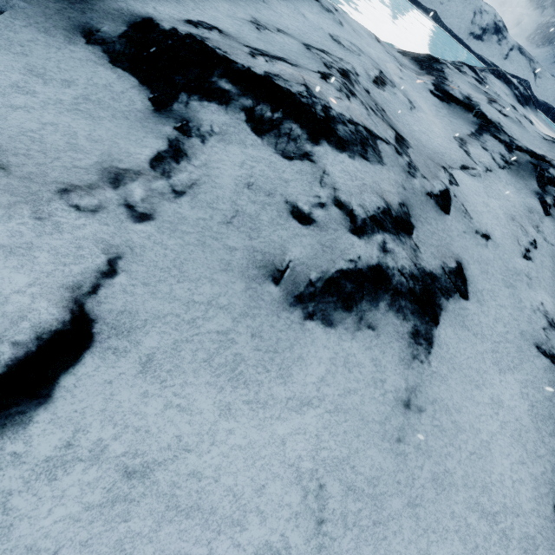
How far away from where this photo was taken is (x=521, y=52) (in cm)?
2916

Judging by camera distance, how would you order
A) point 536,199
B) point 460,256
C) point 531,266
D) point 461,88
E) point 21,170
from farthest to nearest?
point 461,88
point 536,199
point 531,266
point 460,256
point 21,170

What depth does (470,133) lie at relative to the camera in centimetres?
709

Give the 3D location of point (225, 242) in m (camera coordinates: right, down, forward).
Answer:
(-0.40, -0.27, 2.14)

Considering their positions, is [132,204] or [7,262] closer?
[7,262]

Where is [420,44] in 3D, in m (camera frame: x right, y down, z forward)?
(8.45, -13.79, 16.44)

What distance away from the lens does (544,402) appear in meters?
3.12

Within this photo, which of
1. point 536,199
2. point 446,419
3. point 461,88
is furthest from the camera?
point 461,88

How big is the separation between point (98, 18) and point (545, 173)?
378 inches

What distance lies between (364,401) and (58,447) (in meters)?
1.89

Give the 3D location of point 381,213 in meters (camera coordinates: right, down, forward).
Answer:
(1.16, -0.71, 3.10)

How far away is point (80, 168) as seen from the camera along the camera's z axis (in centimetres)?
193

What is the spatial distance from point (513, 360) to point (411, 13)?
30250 mm

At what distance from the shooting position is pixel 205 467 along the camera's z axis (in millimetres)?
1496

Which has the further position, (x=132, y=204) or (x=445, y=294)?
(x=445, y=294)

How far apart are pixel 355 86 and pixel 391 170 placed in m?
2.02

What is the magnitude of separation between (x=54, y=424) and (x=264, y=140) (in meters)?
2.69

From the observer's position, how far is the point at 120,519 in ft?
4.16

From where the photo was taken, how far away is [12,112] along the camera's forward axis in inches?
79.0

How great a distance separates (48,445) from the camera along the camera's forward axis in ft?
4.15

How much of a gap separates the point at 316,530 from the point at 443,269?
9.76 ft

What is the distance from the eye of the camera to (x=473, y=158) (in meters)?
6.21

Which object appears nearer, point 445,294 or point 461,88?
point 445,294
